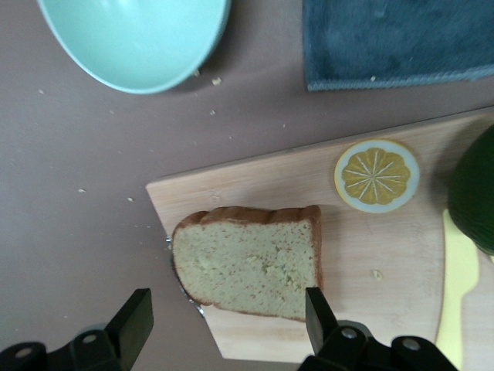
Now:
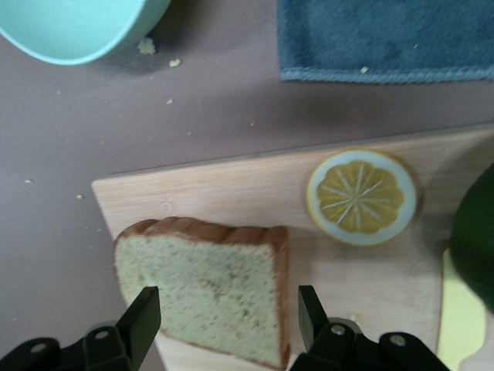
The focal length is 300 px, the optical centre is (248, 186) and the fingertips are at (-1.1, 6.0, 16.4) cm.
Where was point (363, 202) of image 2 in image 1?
[378, 179]
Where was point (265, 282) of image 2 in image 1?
[305, 250]
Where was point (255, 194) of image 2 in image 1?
[291, 181]
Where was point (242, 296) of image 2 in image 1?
[286, 265]
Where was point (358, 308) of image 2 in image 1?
[379, 264]
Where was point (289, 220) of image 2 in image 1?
[320, 200]
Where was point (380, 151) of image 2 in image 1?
[389, 139]
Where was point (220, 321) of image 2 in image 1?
[267, 288]
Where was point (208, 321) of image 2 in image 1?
[256, 291]
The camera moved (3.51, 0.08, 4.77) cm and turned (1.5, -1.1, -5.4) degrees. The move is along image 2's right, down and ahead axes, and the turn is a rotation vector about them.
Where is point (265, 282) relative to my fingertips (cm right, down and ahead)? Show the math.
Same point in image 1: (305, 250)
Lens distortion: small
With the camera's turn undone = (305, 250) rotated by (-1.5, 1.1, 5.4) degrees = (305, 264)
Parallax in x = 305 - 265 = 40 px
Pixels from centre = 305 - 248 = 57 px
Depth = (focal length * move right - pixels from centre * move ahead) / parallax = (300 * 3.51 - 57 * 4.77) / 40 = (1053 - 271.89) / 40 = 781.11 / 40 = 19.5 cm
Right of the camera = (x - centre x) * depth / focal length = (265 - 248) * 19.5 / 300 = 1.1 cm
Down from the camera = (y - centre y) * depth / focal length = (282 - 186) * 19.5 / 300 = 6.2 cm
Offset = (right, down, depth) - fingertips = (1.1, 6.2, 19.5) - (-1.1, 6.0, 16.4) = (2.2, 0.2, 3.1) cm
Would closing now pinch that exact spot? no
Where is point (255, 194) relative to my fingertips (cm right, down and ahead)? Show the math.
Same point in image 1: (291, 181)
Lens distortion: small
With the camera's turn undone = (291, 181) rotated by (-1.5, 1.1, 5.4) degrees = (297, 193)
Parallax in x = 297 - 255 = 42 px
Pixels from centre = 297 - 248 = 49 px
Depth = (focal length * move right - pixels from centre * move ahead) / parallax = (300 * 3.51 - 49 * 4.77) / 42 = (1053 - 233.73) / 42 = 819.27 / 42 = 19.5 cm
Right of the camera = (x - centre x) * depth / focal length = (255 - 248) * 19.5 / 300 = 0.5 cm
Down from the camera = (y - centre y) * depth / focal length = (194 - 186) * 19.5 / 300 = 0.5 cm
Offset = (right, down, depth) - fingertips = (0.5, 0.5, 19.5) - (-1.1, 6.0, 16.4) = (1.6, -5.5, 3.1) cm
Would closing now pinch that exact spot? no
